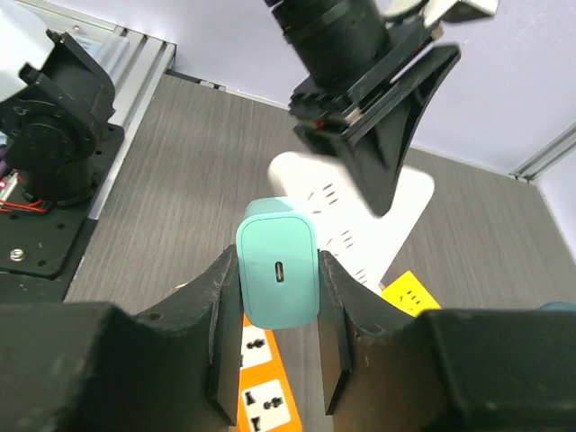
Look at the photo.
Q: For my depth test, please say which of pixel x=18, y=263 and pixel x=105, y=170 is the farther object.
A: pixel x=105, y=170
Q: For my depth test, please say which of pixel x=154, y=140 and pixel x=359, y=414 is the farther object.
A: pixel x=154, y=140
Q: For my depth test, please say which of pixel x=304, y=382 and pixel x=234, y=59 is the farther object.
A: pixel x=234, y=59
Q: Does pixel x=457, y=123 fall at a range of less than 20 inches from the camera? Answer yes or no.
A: no
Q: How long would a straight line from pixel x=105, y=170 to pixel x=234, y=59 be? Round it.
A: roughly 12 inches
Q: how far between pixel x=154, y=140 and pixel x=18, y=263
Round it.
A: roughly 8 inches
